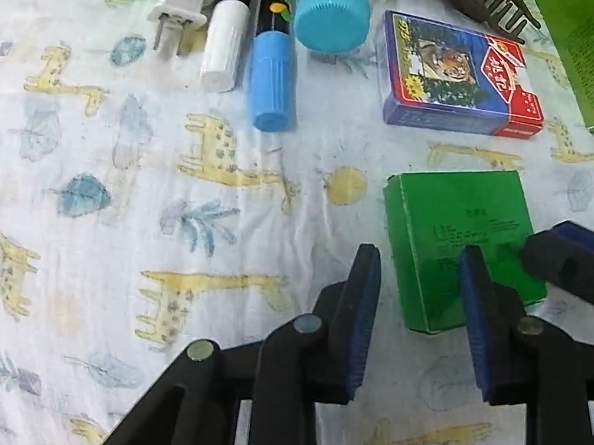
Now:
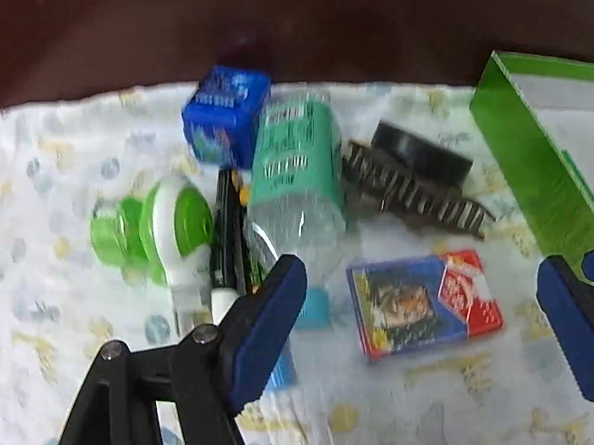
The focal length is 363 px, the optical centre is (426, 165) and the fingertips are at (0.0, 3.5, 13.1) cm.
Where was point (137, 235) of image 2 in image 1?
out of view
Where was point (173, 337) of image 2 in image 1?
[147, 58]
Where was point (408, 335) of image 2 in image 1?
[447, 93]
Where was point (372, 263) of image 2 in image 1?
[414, 15]
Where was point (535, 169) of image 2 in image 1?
[575, 11]
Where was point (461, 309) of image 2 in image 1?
[503, 89]
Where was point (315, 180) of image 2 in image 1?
out of view
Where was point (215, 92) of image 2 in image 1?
out of view
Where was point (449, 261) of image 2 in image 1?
[493, 43]
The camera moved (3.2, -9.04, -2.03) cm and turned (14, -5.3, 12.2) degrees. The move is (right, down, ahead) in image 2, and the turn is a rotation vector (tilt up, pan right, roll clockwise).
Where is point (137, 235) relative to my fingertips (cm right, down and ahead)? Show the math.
In image 1: out of view, so can't triangulate
Depth by eye ~ 15.5 cm
Right of the camera ~ -16.6 cm
Down from the camera ~ 4.0 cm
From the fingertips = (right, down, depth) - fingertips = (-16.6, 4.0, 15.5) - (0.0, 3.5, 13.1) = (-16.6, 0.5, 2.4) cm
Would the fingertips close on that exact spot? no
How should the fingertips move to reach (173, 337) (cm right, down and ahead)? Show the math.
In image 1: (147, 58)
Lens distortion: too large to triangulate
Depth by eye ~ 15.5 cm
Right of the camera ~ -14.7 cm
Down from the camera ~ 10.0 cm
From the fingertips = (right, down, depth) - fingertips = (-14.7, 10.0, 15.5) - (0.0, 3.5, 13.1) = (-14.7, 6.5, 2.4) cm
Would the fingertips close on that exact spot? no
